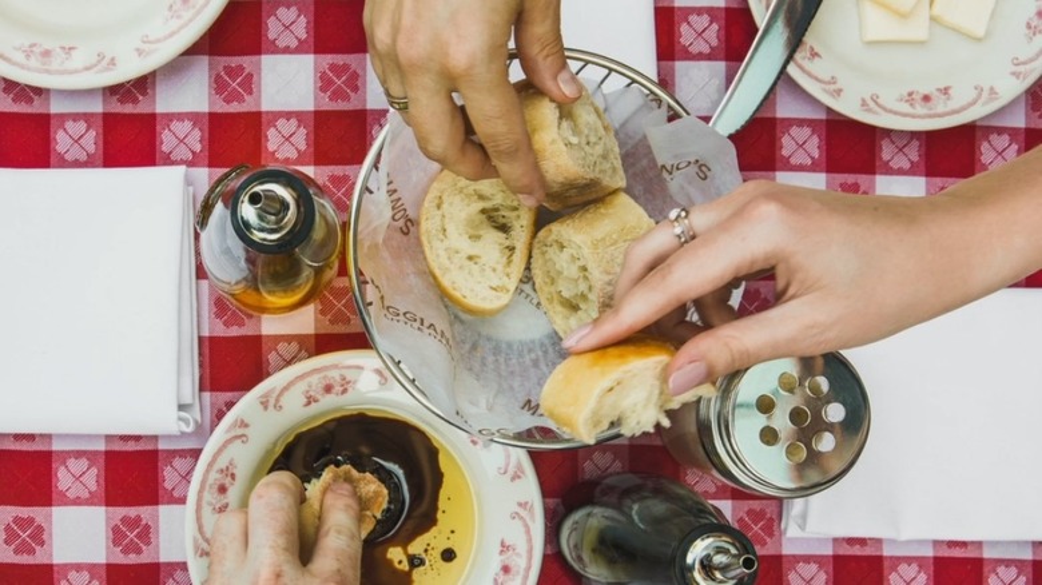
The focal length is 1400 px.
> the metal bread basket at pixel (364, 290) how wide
Somewhere near 8 in.
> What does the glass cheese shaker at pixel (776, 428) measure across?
Somewhere near 3 in.
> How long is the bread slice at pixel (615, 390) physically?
It's 3 in long.
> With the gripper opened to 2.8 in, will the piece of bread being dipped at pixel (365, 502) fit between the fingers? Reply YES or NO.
YES
